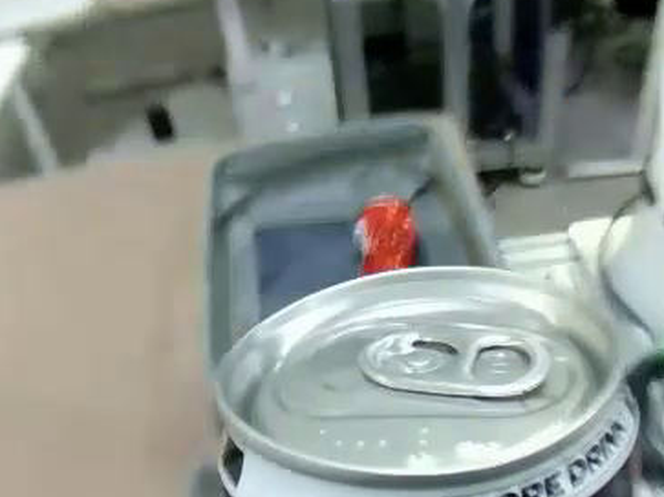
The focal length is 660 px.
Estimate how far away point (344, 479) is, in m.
0.094
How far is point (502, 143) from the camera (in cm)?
196.4
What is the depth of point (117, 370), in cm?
56.1
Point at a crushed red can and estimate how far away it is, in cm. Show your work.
Pixel: (386, 232)
Edge pixels: (355, 238), (416, 228)
Size in pixels = √((416 − 355)² + (238 − 228)²) = 62 px
Actual size ≈ 5.4 cm
Distance from the camera = focal length × actual size ÷ size in pixels = 660 × 5.4 ÷ 62 = 57.5 cm
